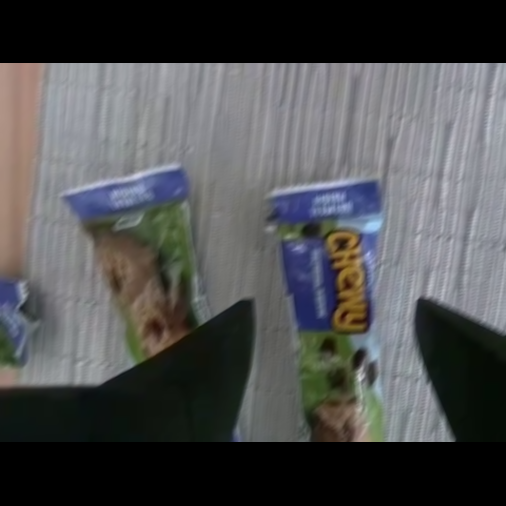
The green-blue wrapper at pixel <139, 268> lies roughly 2.7 inches from the fingertips.
